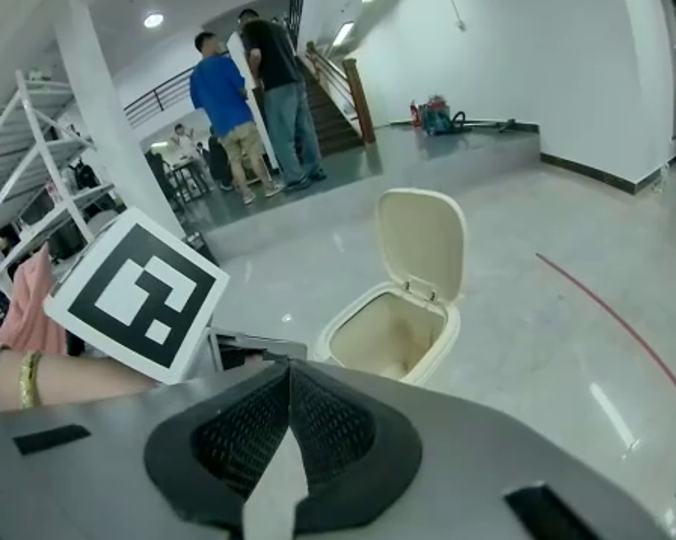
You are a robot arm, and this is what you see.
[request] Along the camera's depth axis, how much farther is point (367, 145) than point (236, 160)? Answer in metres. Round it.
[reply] 1.2 metres
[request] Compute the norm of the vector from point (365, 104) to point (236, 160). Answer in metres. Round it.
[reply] 2.2 metres
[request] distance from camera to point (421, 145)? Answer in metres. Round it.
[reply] 2.2 metres
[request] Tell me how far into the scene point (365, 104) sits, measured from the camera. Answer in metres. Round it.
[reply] 2.9 metres
